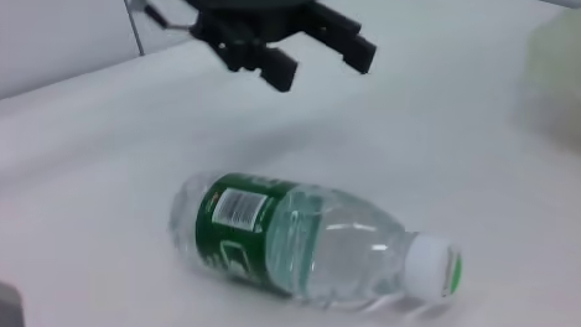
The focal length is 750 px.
Q1. What's the minimum gripper opening that fits around the white cap at (431,269) (centimeters)?
A1. 2.8

Q2. Tell me how far into the scene the white cap at (431,269) sits, measured from the camera. Use centimeters.
A2. 37.3

Q3. How wide do my fingers need to spread to hold the bottle at (316,244) (centimeters)?
A3. 6.0

